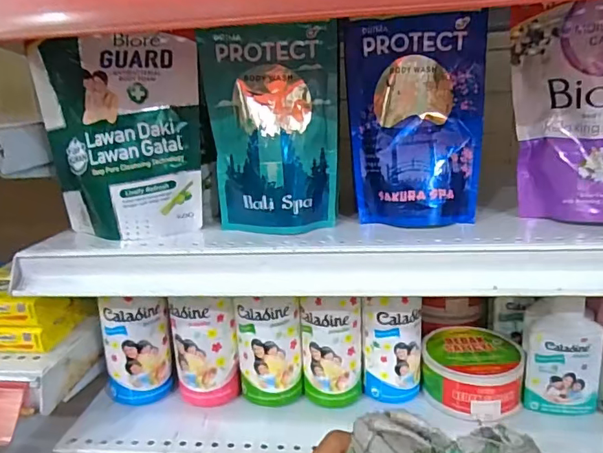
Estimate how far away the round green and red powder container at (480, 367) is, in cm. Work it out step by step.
Edge pixels: (421, 373), (524, 373)
Actual span ~ 8.6 cm
Span in the image = 524 - 421 = 103 px
Focal length ~ 490 px
Depth = focal length * actual span / span in the image = 490 * 8.6 / 103 = 40.9 cm
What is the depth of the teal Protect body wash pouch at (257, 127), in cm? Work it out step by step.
Edge pixels: (269, 24), (269, 234)
Actual span ~ 14.8 cm
Span in the image = 234 - 24 = 210 px
Depth = focal length * actual span / span in the image = 490 * 14.8 / 210 = 34.5 cm
